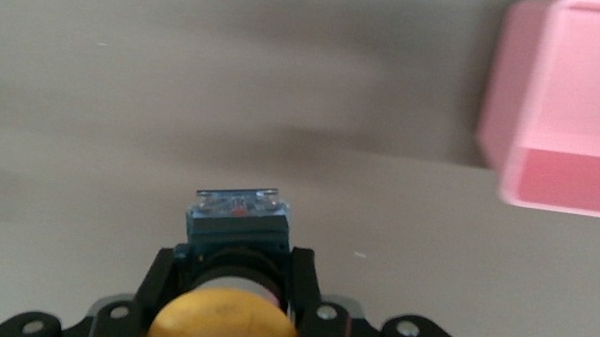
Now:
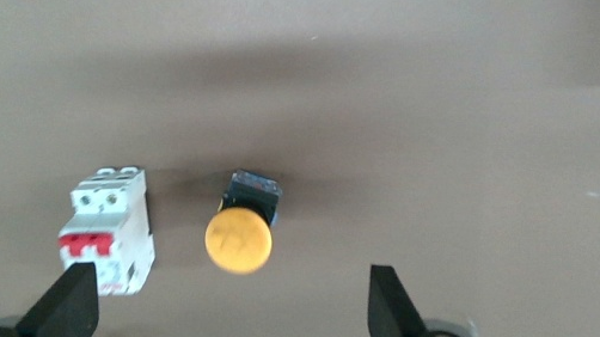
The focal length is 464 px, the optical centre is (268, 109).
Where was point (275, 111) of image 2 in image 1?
[62, 106]
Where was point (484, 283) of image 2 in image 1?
hidden
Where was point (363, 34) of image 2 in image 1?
[151, 50]
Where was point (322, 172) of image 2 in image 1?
[102, 173]
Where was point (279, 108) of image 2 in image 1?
[66, 103]
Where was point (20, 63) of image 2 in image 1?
out of view
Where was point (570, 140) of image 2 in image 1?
[346, 198]
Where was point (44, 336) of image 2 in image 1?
on the gripper
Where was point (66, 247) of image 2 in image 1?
out of view
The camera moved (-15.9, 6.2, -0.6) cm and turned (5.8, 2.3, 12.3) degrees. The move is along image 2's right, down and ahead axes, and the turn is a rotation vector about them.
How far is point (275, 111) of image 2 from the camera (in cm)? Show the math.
Same point in image 1: (62, 106)
Lens distortion: small
Without the rotation = (62, 106) rotated by (-5.8, -2.3, -12.3) degrees = (47, 201)
Shift in x = 47 - 275 = -228 px
Pixels from centre = 47 - 268 = -221 px
Depth = (focal length × move right - pixels from centre × move ahead) / shift = (464 × (-15.9) - (-221) × (-0.6)) / (-228) = (-7377.6 - 132.6) / (-228) = -7510.2 / (-228) = 32.9 cm
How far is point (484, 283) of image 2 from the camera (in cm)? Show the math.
Same point in image 1: hidden, so can't triangulate
Estimated depth ≈ 35.6 cm
